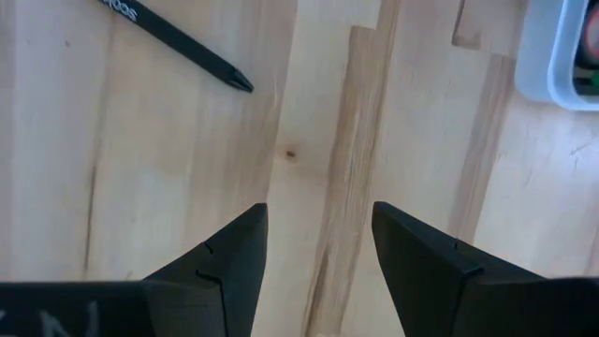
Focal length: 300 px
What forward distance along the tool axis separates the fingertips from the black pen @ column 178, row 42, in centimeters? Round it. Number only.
7
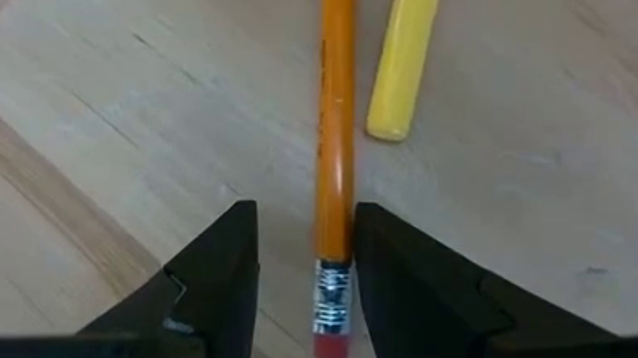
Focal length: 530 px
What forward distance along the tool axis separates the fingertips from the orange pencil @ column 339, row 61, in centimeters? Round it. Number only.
2
